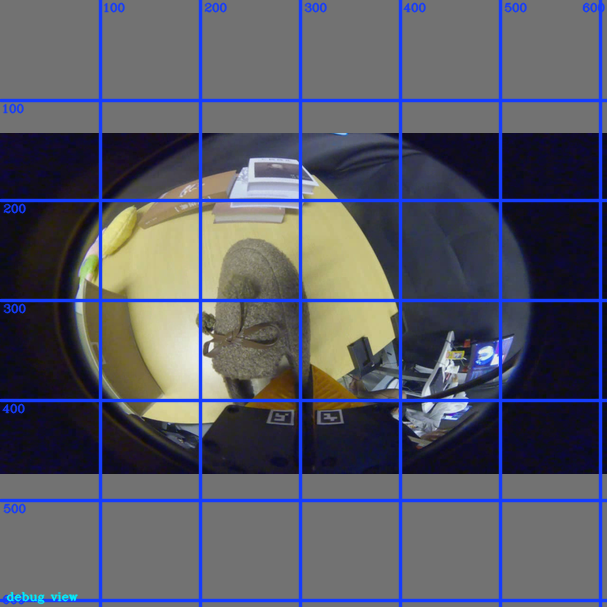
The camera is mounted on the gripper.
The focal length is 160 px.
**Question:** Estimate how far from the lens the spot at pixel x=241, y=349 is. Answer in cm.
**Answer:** 9.3

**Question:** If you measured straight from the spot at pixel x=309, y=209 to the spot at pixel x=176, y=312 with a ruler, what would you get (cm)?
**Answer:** 45.7

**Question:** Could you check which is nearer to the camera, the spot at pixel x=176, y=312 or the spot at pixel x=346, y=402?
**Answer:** spot at pixel x=346, y=402

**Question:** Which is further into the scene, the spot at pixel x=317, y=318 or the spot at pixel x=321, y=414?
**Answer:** spot at pixel x=317, y=318

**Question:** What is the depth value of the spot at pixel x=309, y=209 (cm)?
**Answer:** 37.1

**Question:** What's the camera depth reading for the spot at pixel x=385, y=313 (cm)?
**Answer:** 38.7

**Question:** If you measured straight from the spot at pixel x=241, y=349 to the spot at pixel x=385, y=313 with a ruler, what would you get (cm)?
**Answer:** 39.1

